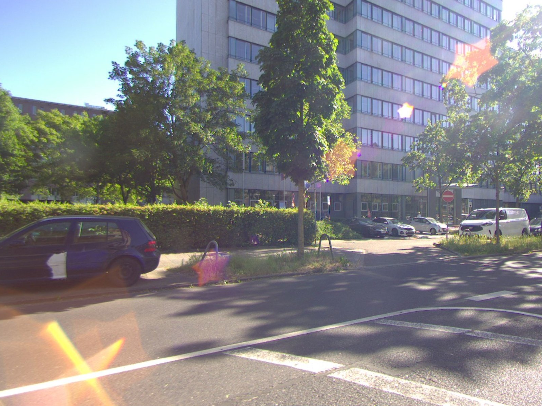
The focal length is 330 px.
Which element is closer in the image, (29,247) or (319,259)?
(29,247)

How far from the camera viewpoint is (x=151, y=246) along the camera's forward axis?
769cm

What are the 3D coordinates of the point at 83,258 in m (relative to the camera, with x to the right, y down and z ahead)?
(-3.70, 1.05, 6.86)

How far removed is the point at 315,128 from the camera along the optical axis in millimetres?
9591

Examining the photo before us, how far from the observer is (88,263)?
690 centimetres

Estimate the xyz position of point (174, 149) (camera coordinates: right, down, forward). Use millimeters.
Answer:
(-7486, -3994, 26570)

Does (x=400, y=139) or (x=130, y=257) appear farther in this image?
(x=400, y=139)

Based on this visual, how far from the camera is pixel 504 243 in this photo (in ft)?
46.7

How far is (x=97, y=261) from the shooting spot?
6.99 metres

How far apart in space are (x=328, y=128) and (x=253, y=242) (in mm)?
5929

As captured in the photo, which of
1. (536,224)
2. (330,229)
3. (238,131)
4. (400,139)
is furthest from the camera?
(400,139)

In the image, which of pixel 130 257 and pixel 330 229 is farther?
pixel 330 229

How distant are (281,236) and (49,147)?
142 feet

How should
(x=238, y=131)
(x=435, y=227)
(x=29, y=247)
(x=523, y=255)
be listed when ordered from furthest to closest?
(x=435, y=227) → (x=238, y=131) → (x=523, y=255) → (x=29, y=247)

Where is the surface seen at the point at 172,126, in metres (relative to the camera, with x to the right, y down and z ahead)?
(-7.19, -5.39, 25.04)

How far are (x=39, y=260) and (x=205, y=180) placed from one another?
89.5 feet

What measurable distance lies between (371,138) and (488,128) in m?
24.9

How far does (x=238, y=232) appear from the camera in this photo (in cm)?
1446

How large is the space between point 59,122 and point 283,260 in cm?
4393

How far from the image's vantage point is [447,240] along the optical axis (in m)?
14.9

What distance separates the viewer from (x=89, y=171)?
32648mm

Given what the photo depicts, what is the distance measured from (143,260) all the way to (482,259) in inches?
408

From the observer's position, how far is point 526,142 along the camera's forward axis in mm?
14568
